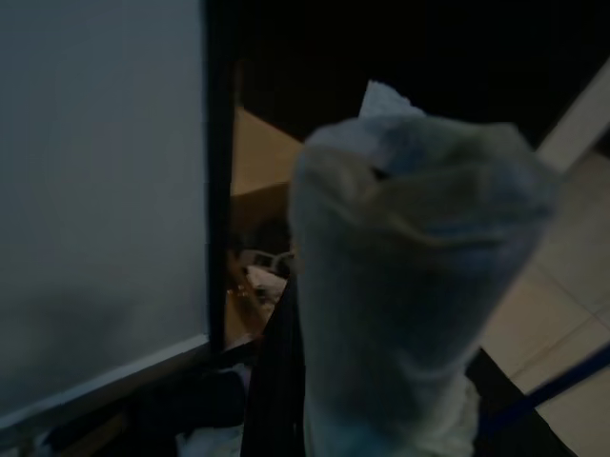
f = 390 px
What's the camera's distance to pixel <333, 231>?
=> 8 cm
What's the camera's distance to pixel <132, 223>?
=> 41 cm
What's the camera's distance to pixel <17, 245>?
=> 36 cm
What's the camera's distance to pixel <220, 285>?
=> 60 cm
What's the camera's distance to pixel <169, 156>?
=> 37 cm
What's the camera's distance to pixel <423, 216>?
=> 7 cm
